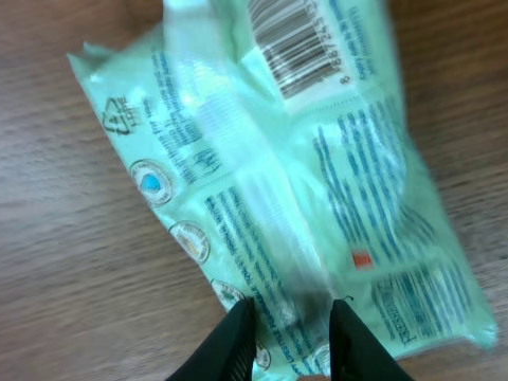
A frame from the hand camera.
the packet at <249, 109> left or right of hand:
left
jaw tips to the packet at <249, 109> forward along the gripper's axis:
0.022 metres
